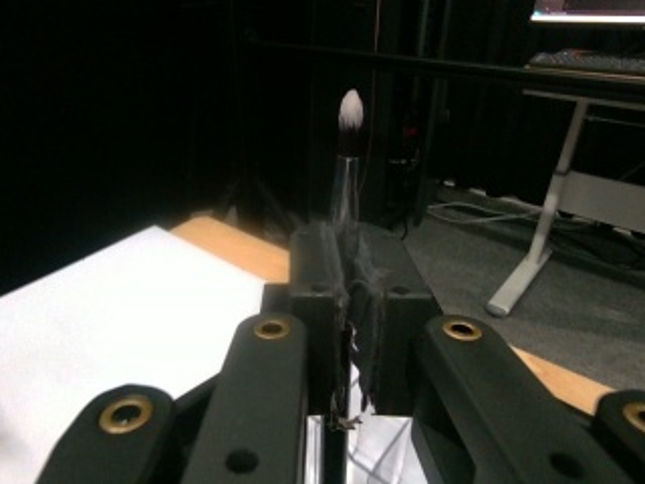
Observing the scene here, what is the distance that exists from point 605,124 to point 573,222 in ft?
1.661

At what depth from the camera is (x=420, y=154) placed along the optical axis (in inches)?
73.76

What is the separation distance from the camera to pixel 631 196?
4.737ft

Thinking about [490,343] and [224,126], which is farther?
[224,126]

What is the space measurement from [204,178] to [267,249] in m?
1.023

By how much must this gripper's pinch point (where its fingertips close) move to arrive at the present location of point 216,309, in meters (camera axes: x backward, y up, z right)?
(-0.414, -0.076, -0.131)

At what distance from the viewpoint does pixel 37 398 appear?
16.00 inches

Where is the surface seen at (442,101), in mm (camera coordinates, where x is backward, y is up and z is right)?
(-1591, 502, 427)

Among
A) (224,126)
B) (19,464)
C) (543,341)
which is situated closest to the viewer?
(19,464)

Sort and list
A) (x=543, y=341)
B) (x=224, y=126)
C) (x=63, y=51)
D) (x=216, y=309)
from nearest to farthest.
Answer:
(x=216, y=309) < (x=63, y=51) < (x=543, y=341) < (x=224, y=126)

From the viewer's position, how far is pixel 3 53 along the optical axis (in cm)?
96.1

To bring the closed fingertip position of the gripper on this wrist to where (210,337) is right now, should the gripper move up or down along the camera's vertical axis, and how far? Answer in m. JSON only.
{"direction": "down", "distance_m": 0.101}

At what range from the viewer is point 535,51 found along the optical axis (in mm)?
1692

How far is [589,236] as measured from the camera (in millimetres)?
1905

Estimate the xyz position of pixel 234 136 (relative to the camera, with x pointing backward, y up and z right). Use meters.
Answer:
(-1.549, 0.378, -0.314)

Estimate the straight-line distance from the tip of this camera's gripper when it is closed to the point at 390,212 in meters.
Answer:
1.819

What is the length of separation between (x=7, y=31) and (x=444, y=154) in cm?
186.9

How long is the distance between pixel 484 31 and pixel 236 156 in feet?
3.626

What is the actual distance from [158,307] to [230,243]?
0.189 metres

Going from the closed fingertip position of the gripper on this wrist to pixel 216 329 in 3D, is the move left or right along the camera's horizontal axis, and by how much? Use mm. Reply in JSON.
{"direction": "left", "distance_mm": 124}

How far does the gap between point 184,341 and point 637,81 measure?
0.956m

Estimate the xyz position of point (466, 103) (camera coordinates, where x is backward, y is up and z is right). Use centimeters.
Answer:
(-207.5, 64.3, 66.8)

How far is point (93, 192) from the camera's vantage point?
1255mm

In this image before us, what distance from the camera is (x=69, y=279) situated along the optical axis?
57.0 cm

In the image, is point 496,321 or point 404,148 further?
point 404,148

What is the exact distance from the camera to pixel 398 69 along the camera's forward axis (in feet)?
3.744
